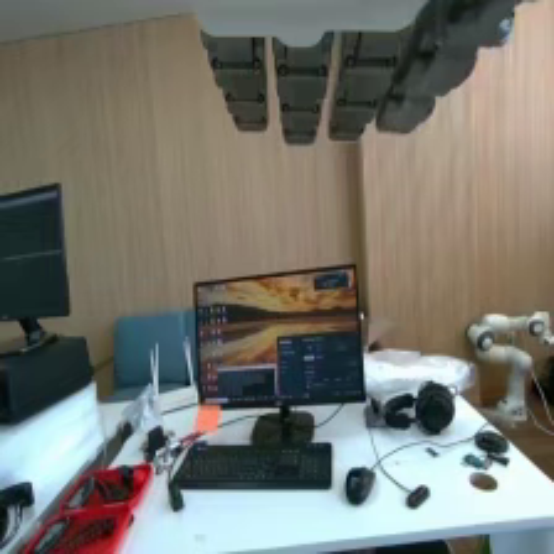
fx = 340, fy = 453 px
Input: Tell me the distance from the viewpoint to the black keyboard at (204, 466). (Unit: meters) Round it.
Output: 0.96
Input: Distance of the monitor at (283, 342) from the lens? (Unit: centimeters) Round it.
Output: 108
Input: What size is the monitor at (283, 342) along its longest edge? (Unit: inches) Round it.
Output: 20
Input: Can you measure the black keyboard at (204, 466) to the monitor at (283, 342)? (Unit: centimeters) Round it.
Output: 36
